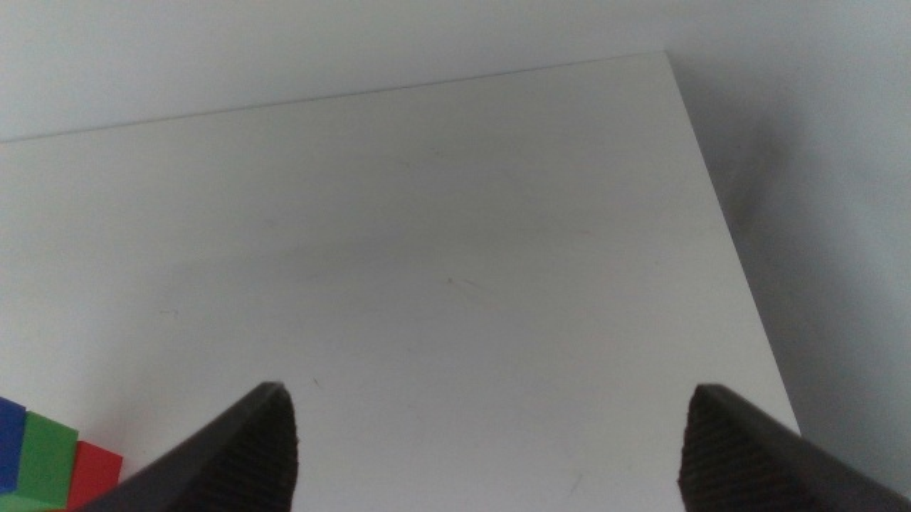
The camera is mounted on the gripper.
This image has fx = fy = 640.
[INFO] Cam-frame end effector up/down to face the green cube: down
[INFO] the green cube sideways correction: left: 25 centimetres
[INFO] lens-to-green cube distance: 40 centimetres
